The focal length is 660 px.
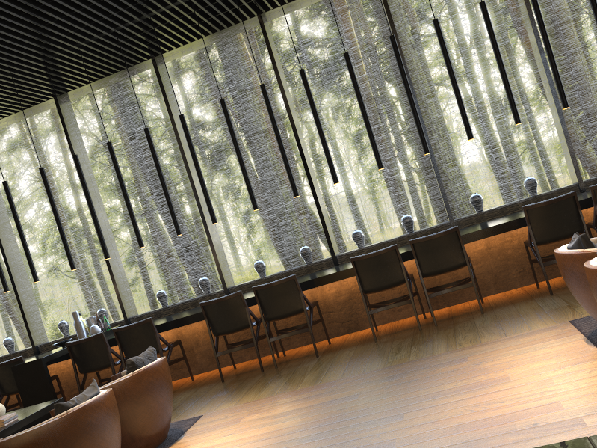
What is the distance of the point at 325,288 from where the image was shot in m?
7.12

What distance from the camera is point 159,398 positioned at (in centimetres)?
465

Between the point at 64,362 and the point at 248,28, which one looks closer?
the point at 64,362

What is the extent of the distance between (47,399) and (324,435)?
3.96m

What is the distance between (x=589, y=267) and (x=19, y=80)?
23.3 feet

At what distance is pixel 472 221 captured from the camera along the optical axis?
26.3ft

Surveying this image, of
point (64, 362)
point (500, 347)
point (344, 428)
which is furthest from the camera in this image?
point (64, 362)

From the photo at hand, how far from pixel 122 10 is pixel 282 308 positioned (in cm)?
384

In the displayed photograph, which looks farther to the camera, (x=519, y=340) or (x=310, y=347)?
(x=310, y=347)

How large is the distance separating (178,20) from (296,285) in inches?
155

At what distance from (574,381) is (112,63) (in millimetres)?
6999

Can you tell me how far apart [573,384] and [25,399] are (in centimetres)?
545

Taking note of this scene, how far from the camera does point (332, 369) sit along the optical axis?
18.3ft

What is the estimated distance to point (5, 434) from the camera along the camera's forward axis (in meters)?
4.29

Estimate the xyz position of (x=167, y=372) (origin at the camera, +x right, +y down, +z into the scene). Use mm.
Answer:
(-965, 1092, 4811)

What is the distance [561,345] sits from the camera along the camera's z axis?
422 cm

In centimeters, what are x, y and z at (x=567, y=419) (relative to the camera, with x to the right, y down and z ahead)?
(122, 89, 299)

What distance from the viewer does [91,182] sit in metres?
9.15

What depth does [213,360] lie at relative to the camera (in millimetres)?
7419

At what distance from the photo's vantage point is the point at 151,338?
6.76 m

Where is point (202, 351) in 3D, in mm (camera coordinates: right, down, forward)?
(-1097, 1455, 7440)

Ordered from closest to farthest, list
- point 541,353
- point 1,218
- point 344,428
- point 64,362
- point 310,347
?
point 344,428 < point 541,353 < point 310,347 < point 64,362 < point 1,218

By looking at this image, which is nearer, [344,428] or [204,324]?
[344,428]
